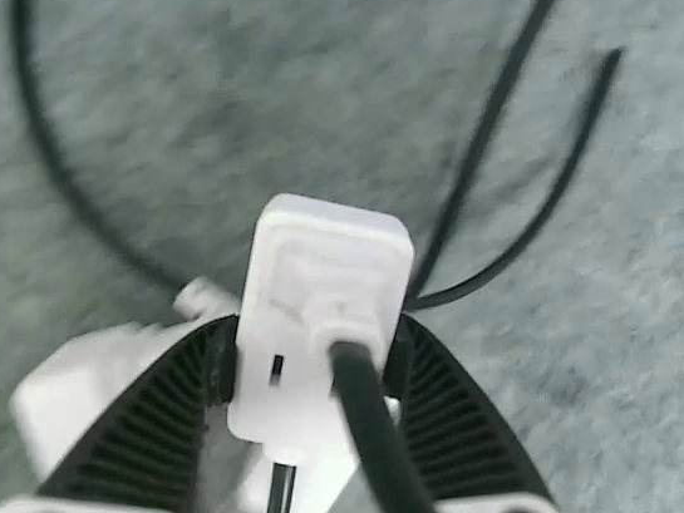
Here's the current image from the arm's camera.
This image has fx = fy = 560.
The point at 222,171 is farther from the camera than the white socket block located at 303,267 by 0.04 m.
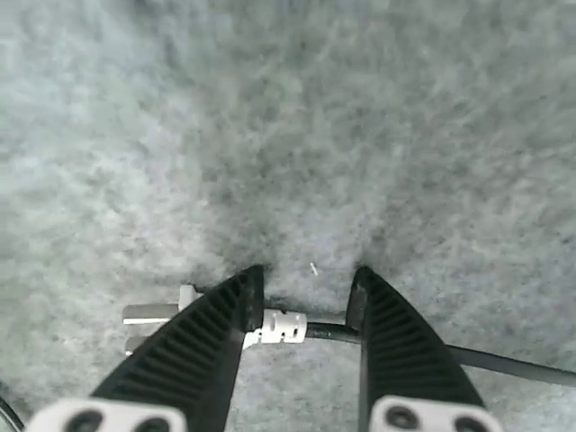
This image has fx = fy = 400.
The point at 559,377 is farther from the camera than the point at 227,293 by 0.04 m.
